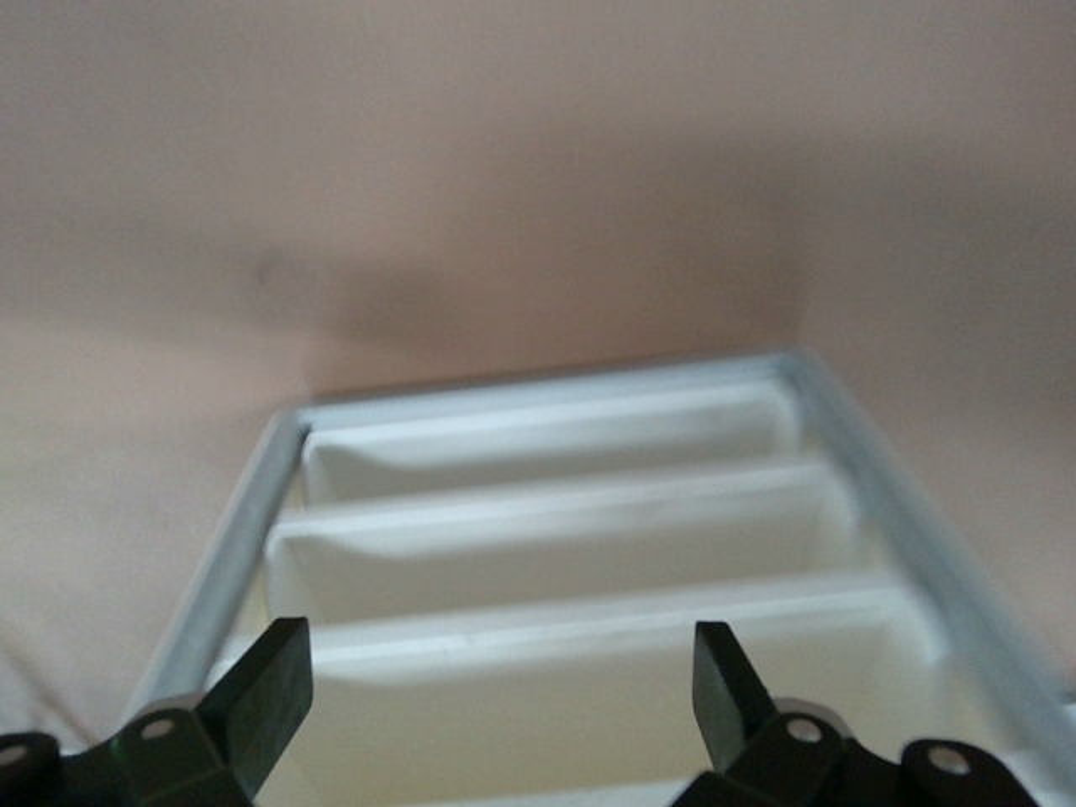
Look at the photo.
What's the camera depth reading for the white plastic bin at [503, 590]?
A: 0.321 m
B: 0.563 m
A

